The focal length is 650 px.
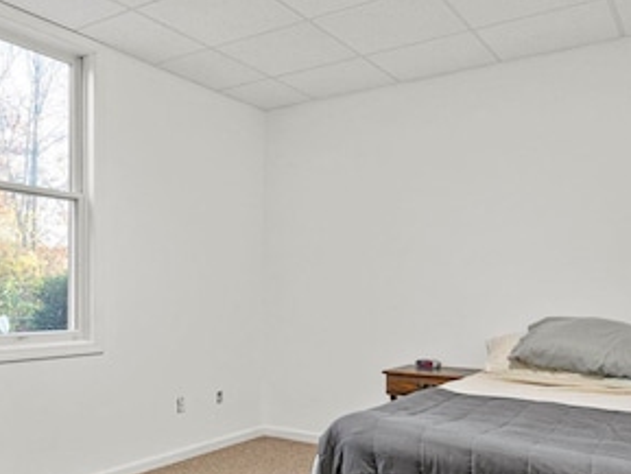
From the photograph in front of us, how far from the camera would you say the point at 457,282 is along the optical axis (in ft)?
14.3

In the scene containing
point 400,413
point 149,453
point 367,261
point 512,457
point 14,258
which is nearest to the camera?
point 512,457

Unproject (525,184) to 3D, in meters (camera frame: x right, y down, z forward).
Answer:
(1.24, -0.30, 4.22)

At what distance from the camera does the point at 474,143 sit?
4.38 meters

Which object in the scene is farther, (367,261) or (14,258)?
(367,261)

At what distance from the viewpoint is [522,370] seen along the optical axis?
3513 mm

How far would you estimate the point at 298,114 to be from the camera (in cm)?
502

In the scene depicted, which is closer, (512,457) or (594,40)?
(512,457)

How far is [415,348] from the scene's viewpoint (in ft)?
14.6

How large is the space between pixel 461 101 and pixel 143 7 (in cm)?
216

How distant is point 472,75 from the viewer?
4422 mm

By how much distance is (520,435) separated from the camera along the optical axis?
2.12 meters

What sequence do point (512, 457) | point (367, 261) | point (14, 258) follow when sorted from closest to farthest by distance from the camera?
point (512, 457) → point (14, 258) → point (367, 261)

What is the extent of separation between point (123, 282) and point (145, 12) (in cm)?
152

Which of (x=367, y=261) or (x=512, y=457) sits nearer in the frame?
(x=512, y=457)

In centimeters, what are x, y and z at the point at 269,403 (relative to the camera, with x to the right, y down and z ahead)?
(-37, 129, 490)

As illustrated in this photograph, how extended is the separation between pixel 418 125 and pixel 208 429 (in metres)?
2.52

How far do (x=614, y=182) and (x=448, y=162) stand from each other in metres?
0.96

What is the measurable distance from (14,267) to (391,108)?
108 inches

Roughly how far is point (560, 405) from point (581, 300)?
4.54 feet

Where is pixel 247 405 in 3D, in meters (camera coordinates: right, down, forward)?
(-0.53, 1.28, 4.78)

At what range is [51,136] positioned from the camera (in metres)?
3.53

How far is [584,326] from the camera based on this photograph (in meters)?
3.56
